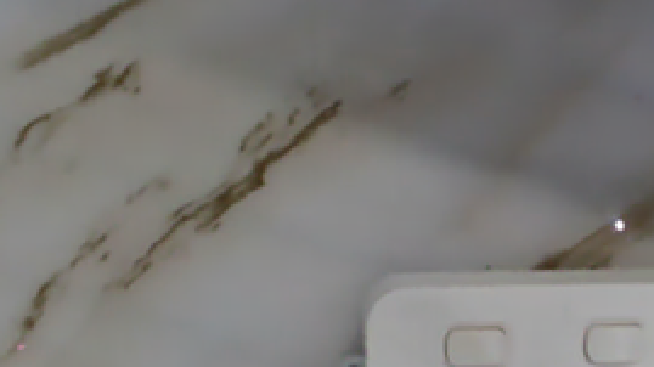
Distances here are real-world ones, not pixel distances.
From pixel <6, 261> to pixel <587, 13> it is 19.3 cm.
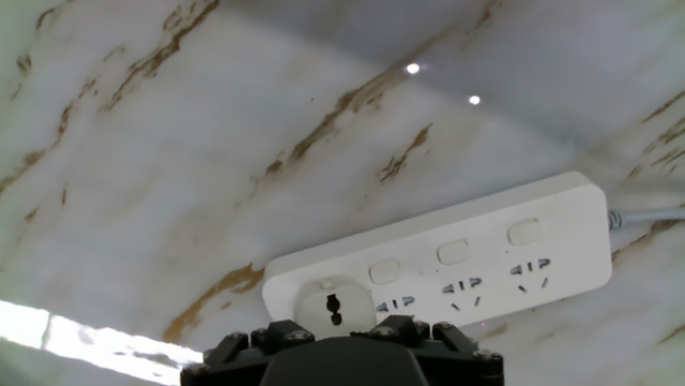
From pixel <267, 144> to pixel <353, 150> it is 5.2 cm.
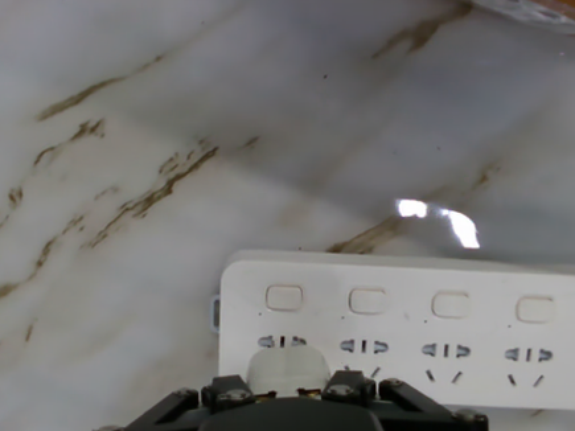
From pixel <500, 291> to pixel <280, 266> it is 11.1 cm.
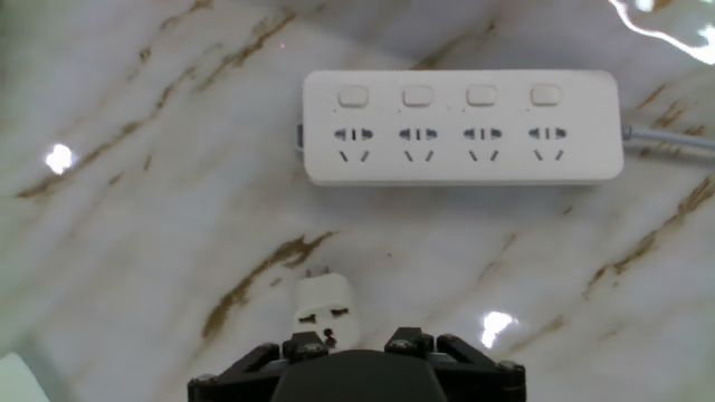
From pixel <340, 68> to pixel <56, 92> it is 20.0 cm.
